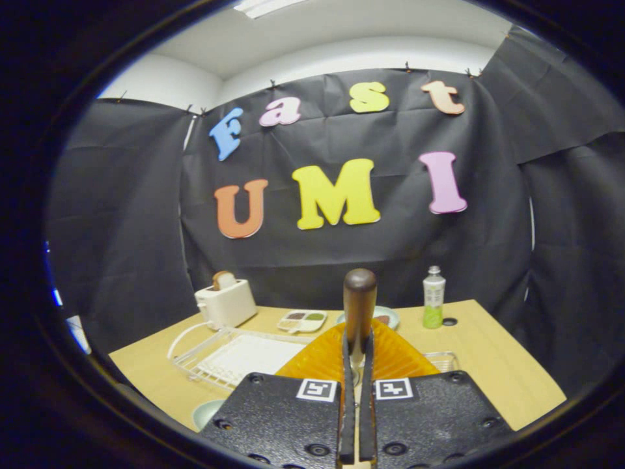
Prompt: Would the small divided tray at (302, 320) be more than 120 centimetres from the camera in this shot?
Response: No

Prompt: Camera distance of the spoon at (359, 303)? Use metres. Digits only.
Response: 0.081

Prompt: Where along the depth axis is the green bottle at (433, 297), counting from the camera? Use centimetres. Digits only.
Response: 45.8

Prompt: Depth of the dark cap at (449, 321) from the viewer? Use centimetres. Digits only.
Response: 46.0

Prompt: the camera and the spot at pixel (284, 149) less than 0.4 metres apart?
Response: No

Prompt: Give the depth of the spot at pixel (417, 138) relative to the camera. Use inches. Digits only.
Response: 28.9

